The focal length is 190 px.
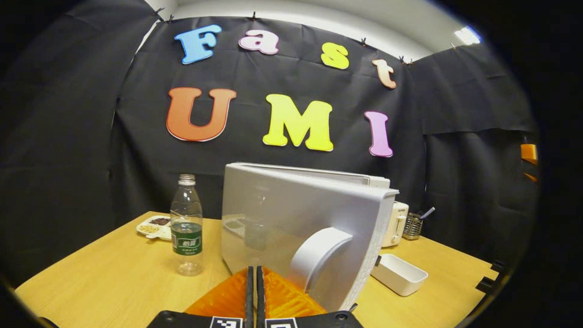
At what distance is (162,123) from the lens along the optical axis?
65.9 cm

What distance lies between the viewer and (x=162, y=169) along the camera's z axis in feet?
2.126

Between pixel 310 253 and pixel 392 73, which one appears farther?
pixel 392 73

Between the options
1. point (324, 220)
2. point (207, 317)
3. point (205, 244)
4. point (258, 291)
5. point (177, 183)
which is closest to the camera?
point (207, 317)

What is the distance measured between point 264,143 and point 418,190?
3.264 feet

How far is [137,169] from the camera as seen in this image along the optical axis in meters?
0.604

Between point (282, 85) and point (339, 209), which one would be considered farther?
point (282, 85)

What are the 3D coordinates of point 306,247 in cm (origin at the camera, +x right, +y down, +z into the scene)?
(1.2, 6.2, 11.6)

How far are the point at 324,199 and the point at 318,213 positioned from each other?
1.4cm

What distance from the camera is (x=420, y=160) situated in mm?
1046

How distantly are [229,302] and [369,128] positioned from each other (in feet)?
3.450

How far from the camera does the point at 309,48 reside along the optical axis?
0.932 metres

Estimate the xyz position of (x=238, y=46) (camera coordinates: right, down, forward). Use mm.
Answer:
(-245, -726, 817)

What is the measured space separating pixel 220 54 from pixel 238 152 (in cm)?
60.4

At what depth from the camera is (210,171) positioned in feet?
2.398

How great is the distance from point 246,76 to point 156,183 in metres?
0.694

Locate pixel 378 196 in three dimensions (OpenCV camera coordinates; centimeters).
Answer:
(5.6, 2.1, 11.1)

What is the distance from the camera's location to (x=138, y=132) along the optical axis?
60.4cm

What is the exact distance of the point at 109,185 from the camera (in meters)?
0.512

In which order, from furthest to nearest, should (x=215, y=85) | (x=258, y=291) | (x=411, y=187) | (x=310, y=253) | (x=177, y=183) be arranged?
(x=411, y=187) > (x=215, y=85) > (x=177, y=183) > (x=310, y=253) > (x=258, y=291)

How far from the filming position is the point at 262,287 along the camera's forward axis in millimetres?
95

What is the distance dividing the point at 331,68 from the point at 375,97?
1.044ft

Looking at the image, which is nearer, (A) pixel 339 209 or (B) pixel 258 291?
(B) pixel 258 291
